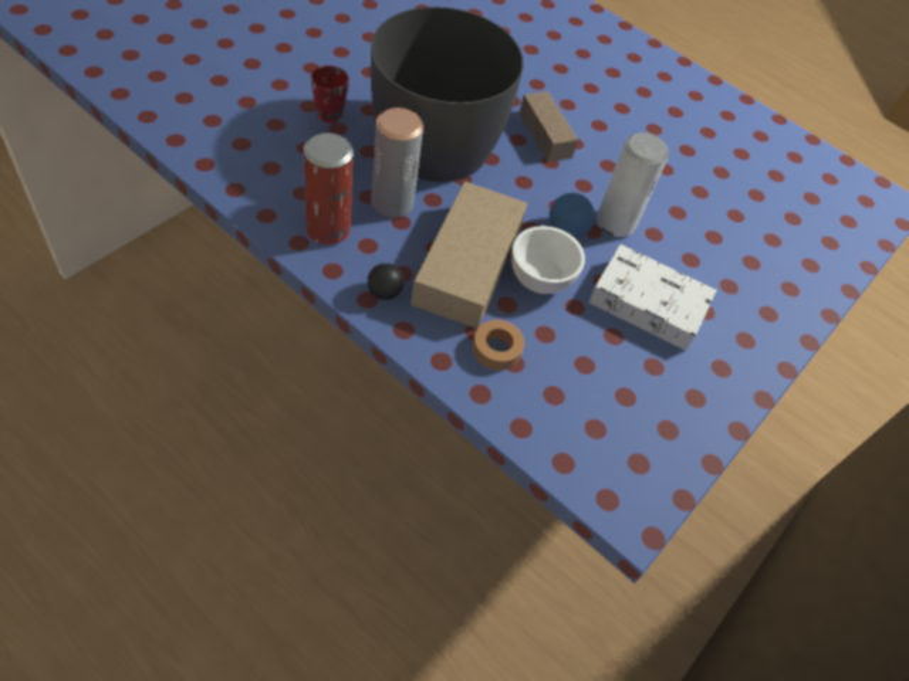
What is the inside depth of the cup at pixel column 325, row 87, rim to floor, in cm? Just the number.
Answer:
5.9
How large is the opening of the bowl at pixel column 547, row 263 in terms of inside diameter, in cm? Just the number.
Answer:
7.8
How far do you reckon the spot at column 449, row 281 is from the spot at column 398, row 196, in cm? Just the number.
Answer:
14.2
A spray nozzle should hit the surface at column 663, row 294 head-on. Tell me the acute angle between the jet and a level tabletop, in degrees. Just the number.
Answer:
90
